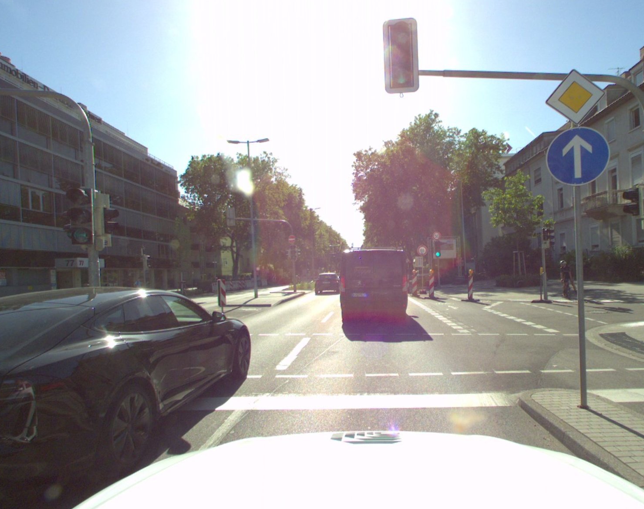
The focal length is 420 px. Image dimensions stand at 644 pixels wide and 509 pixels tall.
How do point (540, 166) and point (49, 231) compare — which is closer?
point (540, 166)

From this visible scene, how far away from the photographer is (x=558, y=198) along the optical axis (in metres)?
35.4

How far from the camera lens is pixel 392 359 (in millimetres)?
7313

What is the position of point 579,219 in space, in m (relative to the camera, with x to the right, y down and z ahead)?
(20.52, -2.75, 31.82)

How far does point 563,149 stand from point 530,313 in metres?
10.6

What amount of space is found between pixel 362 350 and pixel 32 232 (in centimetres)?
3712

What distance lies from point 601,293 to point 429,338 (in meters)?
14.2

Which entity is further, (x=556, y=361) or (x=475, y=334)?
(x=475, y=334)

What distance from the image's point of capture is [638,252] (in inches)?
938

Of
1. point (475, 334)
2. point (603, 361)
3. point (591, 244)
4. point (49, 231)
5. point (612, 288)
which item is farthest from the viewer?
point (49, 231)

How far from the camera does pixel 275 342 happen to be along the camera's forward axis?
30.9 feet

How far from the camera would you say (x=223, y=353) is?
557 centimetres

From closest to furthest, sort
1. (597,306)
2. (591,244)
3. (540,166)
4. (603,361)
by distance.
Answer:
1. (540,166)
2. (603,361)
3. (597,306)
4. (591,244)

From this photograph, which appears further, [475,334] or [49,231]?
[49,231]

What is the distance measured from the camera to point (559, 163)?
13.9 feet

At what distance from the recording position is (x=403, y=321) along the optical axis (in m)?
12.3

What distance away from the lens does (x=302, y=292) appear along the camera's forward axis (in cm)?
2880

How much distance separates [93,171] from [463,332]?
29.4 feet

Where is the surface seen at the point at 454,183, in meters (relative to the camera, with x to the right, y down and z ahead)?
(16.38, -8.50, 50.53)

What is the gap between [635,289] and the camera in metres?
19.4

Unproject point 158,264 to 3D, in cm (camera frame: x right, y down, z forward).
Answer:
(-2084, 135, 5692)

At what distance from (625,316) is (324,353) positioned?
9866 millimetres

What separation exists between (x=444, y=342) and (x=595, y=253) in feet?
90.3
